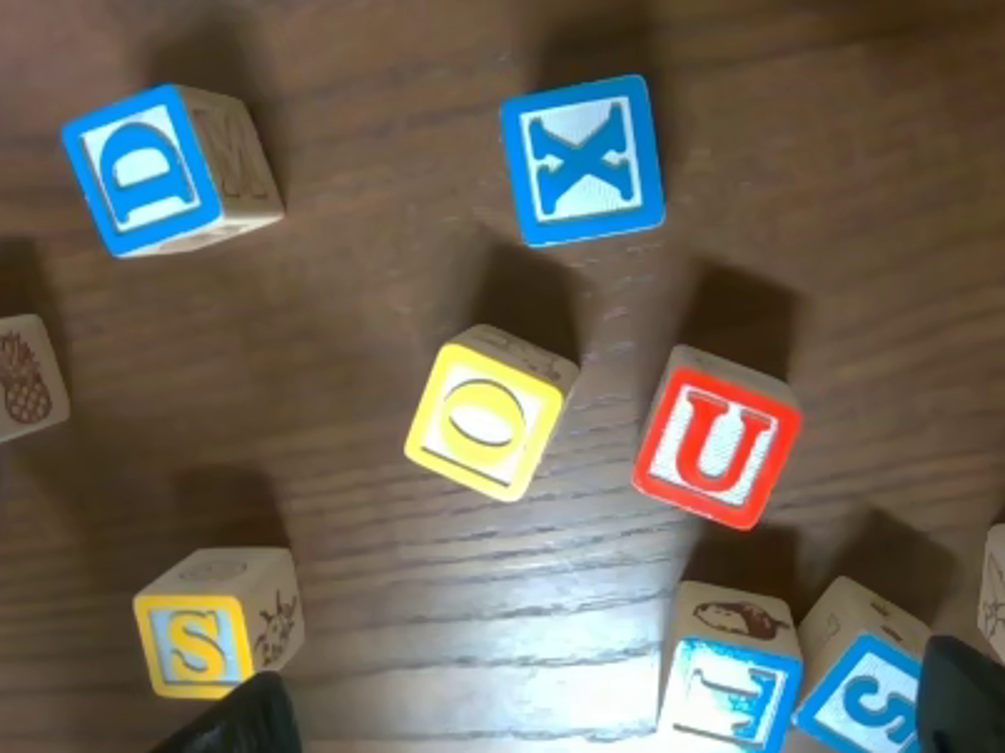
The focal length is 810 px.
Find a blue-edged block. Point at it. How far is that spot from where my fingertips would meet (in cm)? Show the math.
Where the fingertips would meet: at (581, 724), depth ≈ 9.5 cm
Blue-edged block: at (577, 130), depth ≈ 16.3 cm
Forward = object depth - fingertip depth = 16.3 - 9.5 = 6.8 cm
Right of the fingertips ≈ -0.1 cm
Down from the fingertips ≈ -9.5 cm
Total distance = √(forward² + right² + down²) = √(6.8² + (-0.1)² + (-9.5)²) = 11.7 cm
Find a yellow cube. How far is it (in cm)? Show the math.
Location: (500, 382)
Edge pixels: (426, 382), (549, 437)
Span in the image = √((549 - 426)² + (437 - 382)²) = 135 px
Real span ≈ 3.0 cm
Distance from the camera = focal length × real span / span in the image = 810 × 3.0 / 135 = 18.0 cm
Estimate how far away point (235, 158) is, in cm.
18.7
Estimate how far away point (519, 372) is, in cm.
17.8
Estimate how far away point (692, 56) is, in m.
0.18
